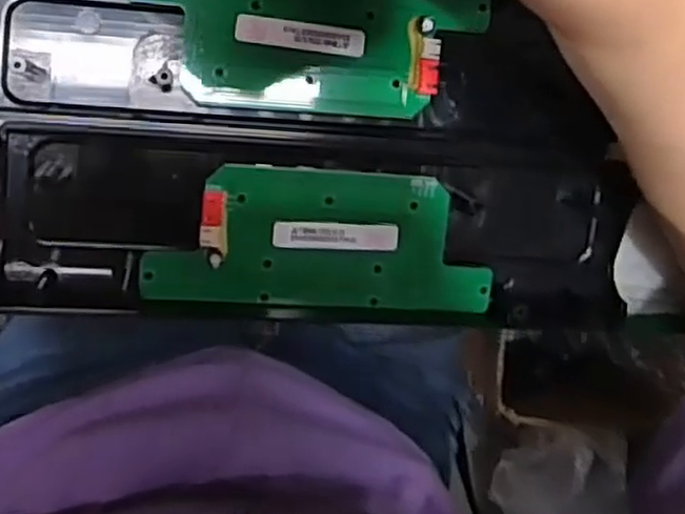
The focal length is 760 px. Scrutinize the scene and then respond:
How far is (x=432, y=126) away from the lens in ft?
0.981

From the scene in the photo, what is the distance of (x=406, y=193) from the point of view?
29.7 cm

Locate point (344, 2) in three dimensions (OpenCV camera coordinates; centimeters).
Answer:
(0.0, -9.7, 27.9)

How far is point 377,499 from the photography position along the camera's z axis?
1.436 feet

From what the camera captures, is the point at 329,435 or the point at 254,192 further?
the point at 329,435

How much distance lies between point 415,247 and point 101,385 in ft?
0.798

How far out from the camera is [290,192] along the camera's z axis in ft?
0.949

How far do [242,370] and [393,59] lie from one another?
0.226 m

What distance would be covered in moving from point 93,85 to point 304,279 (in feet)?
0.360

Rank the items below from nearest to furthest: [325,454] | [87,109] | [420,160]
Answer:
[87,109]
[420,160]
[325,454]

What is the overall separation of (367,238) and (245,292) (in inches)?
2.04

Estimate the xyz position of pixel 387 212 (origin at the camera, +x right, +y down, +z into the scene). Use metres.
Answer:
(0.017, -0.018, 0.298)

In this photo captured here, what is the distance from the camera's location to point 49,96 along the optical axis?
266mm

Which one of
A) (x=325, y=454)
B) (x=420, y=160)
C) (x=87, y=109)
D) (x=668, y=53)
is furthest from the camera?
(x=325, y=454)

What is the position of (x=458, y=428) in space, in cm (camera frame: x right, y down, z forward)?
(8.0, 11.8, 57.1)

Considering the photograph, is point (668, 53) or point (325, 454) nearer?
point (668, 53)

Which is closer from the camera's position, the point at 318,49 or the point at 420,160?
the point at 318,49

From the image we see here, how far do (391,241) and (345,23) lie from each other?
0.086 metres

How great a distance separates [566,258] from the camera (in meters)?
0.326

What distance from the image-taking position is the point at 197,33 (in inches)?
10.53

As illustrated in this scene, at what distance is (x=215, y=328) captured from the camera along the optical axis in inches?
18.58

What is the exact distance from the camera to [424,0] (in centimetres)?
28.1

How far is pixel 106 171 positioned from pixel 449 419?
1.164 ft
